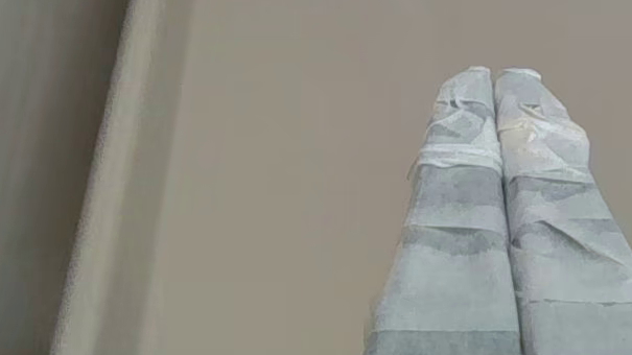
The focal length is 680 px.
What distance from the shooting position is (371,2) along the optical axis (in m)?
0.339

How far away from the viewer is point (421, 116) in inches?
11.79

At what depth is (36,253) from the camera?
339 mm

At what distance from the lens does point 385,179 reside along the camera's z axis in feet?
0.958

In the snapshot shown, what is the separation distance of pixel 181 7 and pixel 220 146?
0.287ft

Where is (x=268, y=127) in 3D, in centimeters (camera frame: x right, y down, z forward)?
(-2.0, -2.4, 32.6)

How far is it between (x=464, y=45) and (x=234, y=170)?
4.75 inches

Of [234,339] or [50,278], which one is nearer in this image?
[234,339]

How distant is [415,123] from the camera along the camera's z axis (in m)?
0.299

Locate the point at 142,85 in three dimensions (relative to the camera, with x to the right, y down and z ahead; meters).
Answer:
(-0.078, -0.043, 0.328)

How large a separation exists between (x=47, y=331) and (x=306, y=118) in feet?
0.499

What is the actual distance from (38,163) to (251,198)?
0.109 meters

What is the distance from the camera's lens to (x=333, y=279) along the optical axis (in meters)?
0.281

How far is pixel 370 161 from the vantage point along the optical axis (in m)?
0.299

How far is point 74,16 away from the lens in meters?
0.382

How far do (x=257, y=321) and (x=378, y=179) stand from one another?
0.248 feet

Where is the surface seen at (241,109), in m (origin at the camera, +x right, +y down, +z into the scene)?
(-0.034, -0.033, 0.337)

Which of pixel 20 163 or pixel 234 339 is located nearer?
pixel 234 339

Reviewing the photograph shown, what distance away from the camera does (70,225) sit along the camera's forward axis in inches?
14.17

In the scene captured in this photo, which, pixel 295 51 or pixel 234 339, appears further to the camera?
pixel 295 51

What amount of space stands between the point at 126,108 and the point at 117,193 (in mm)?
44
